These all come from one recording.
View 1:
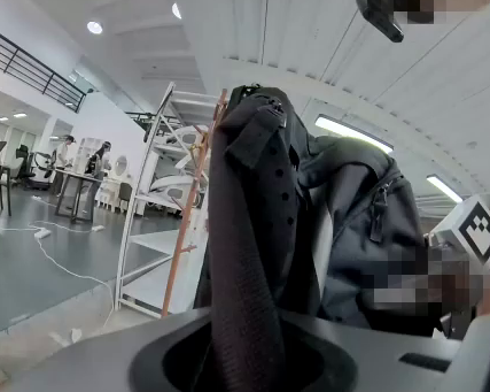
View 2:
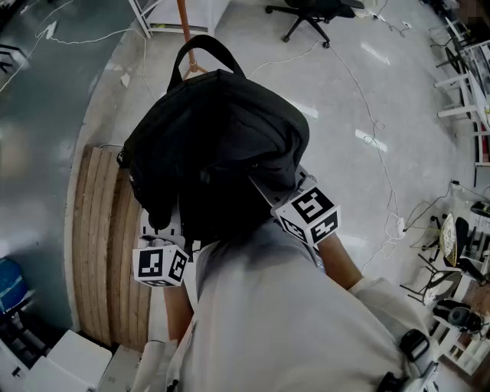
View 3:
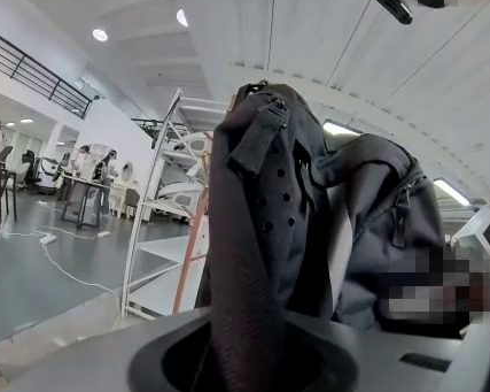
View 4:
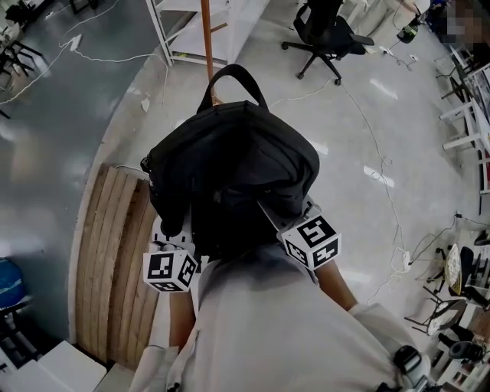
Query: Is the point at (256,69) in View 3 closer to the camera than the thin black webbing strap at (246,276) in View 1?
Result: No.
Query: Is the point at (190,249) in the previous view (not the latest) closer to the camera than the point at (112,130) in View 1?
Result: Yes.
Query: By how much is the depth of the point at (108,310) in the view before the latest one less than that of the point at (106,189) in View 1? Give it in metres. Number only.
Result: 3.07
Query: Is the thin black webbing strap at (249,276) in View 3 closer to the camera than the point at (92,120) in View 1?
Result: Yes.
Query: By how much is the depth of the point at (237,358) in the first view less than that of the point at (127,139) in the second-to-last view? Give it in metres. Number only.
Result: 4.89
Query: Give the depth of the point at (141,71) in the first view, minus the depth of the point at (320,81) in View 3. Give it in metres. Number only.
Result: 3.01
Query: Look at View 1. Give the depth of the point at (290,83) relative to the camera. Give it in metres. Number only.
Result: 2.05
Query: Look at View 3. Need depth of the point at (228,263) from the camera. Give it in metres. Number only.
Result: 0.08
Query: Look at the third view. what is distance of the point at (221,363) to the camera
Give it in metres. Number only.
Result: 0.05
